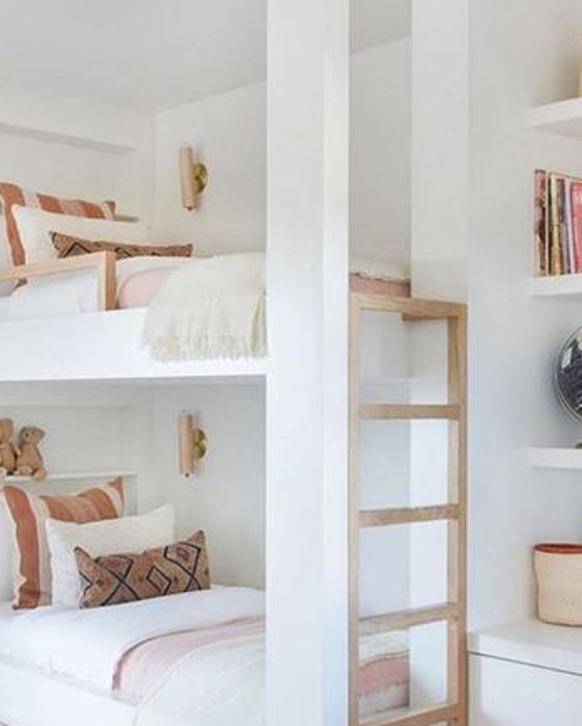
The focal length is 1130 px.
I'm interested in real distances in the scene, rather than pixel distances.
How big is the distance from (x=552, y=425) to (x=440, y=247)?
0.64m

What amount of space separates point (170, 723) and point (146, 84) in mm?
2600

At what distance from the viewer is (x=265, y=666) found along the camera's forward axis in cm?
287

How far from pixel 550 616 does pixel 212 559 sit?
6.12 ft

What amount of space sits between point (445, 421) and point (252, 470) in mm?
1571

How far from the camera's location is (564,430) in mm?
3324

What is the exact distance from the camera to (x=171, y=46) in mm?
4036

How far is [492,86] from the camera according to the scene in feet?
10.2

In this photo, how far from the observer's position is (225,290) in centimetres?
289

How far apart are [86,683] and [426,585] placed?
3.64ft

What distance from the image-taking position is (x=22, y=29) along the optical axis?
12.6 ft

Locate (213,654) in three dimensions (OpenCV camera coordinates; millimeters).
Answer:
(-215, 813, 3152)

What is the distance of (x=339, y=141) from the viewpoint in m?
2.70

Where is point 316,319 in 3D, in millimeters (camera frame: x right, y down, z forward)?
(59, -102, 2646)

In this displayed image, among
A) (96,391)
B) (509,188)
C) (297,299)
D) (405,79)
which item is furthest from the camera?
(96,391)

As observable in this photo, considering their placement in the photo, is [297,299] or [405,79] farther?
[405,79]

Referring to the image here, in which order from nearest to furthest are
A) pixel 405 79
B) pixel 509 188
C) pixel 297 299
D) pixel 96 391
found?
pixel 297 299, pixel 509 188, pixel 405 79, pixel 96 391

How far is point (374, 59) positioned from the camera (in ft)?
13.3

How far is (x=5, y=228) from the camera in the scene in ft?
14.1

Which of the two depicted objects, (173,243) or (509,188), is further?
(173,243)

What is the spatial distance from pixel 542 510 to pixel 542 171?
98 cm

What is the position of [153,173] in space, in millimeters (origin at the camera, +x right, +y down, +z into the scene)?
(-614, -846, 5033)

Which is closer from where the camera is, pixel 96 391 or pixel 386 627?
pixel 386 627
